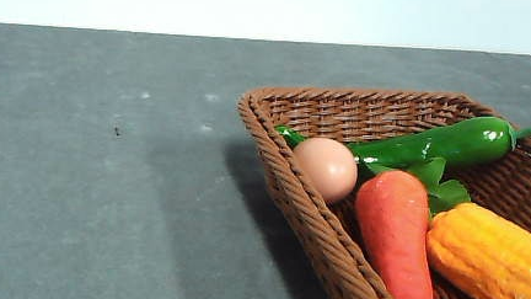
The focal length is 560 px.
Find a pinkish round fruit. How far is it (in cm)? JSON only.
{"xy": [326, 169], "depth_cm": 35.5}
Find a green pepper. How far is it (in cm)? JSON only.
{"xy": [432, 145], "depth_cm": 38.8}
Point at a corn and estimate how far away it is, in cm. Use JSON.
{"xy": [510, 277], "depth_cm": 27.9}
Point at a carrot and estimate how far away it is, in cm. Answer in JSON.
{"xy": [398, 241], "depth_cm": 30.1}
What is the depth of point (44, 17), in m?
0.666
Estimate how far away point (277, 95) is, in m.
0.404
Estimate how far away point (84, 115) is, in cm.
48.8
